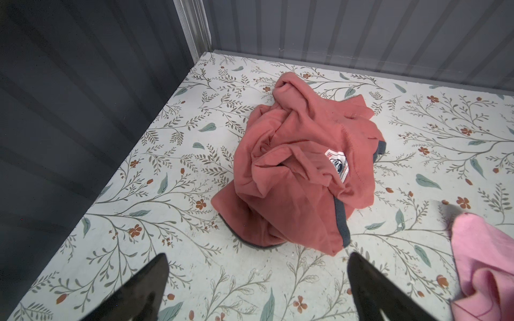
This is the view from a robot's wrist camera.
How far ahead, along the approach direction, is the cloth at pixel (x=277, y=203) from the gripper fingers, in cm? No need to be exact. Roughly 9cm ahead of the tips.
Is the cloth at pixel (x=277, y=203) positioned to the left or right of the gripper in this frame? Right, I think.
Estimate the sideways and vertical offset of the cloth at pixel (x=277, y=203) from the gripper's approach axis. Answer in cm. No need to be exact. It's 2cm to the right and 3cm down in the gripper's frame.
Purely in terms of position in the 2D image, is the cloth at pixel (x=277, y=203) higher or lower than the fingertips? In the 2D image, the cloth at pixel (x=277, y=203) appears higher than the fingertips.
